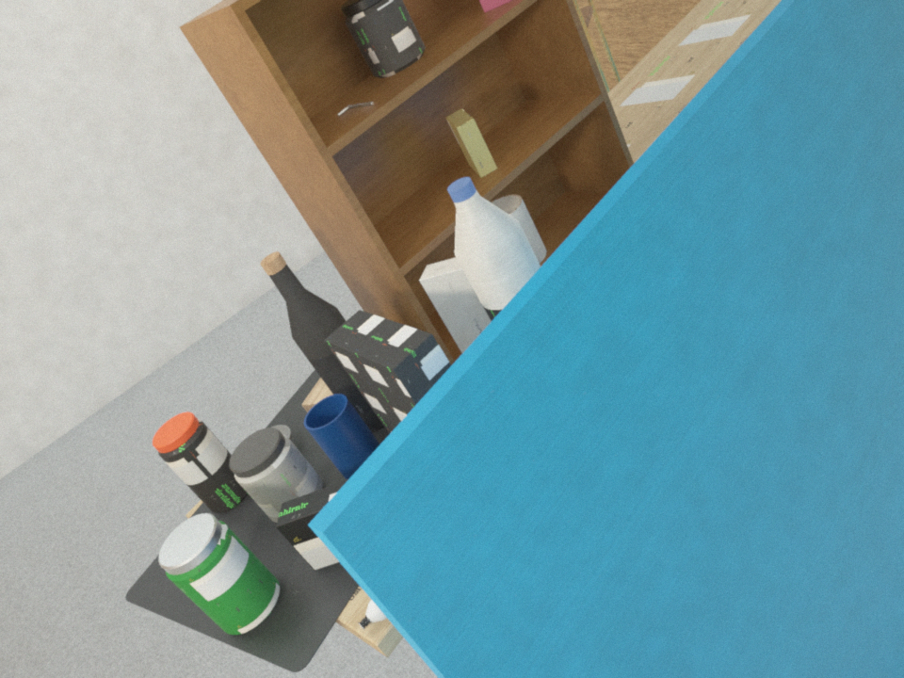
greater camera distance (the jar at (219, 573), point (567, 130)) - Point (567, 130).
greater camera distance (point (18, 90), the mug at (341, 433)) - Point (18, 90).
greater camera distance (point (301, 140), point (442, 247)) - Point (442, 247).
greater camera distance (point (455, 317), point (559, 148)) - Point (559, 148).
